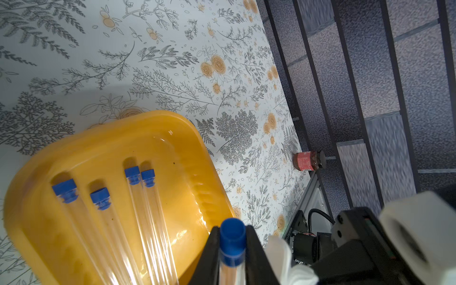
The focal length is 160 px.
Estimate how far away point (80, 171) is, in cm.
17.3
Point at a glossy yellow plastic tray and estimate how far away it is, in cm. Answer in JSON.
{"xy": [154, 139], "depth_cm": 23.1}
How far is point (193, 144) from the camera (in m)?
0.217
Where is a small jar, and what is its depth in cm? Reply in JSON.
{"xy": [307, 160], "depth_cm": 48.8}
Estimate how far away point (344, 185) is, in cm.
61.0
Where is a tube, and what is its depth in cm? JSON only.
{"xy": [116, 238], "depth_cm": 18.4}
